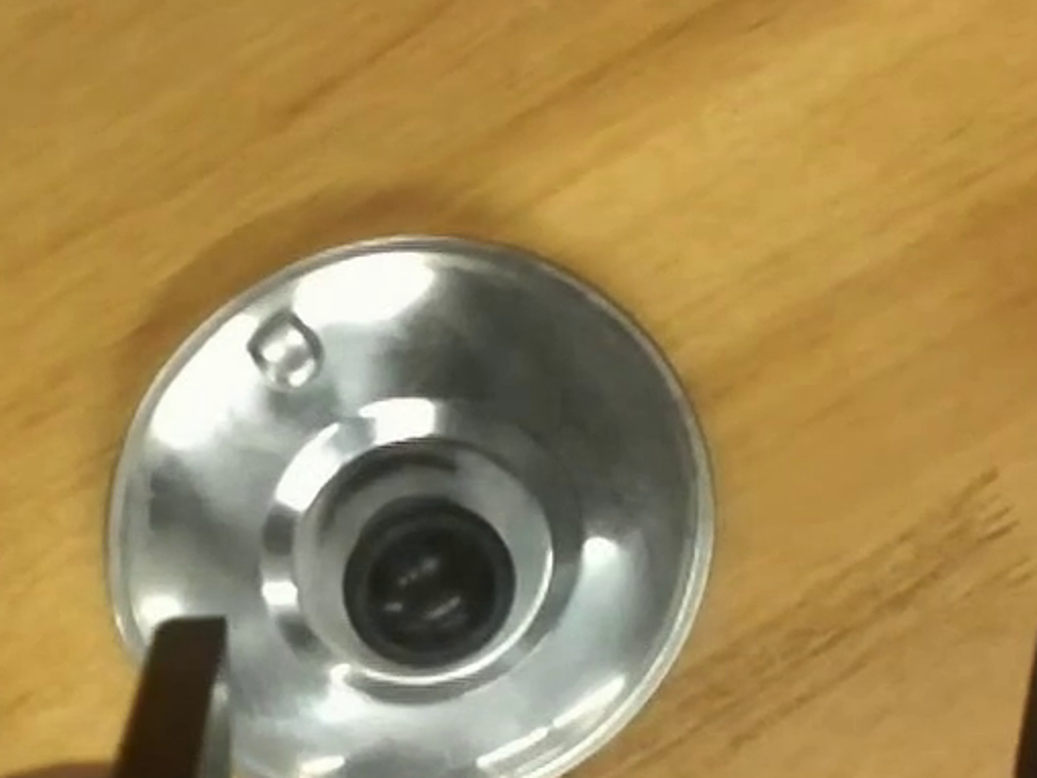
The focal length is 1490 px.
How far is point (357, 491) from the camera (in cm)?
23.9
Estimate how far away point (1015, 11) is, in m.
0.23
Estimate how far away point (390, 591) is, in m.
0.24
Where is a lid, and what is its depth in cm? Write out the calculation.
Location: (416, 471)
Edges: (222, 311), (611, 736)
Apparent span = √((611 - 222)² + (736 - 311)²) = 576 px
Actual span ≈ 9.6 cm
Distance from the camera = focal length × actual span / apparent span = 1490 × 9.6 / 576 = 24.8 cm
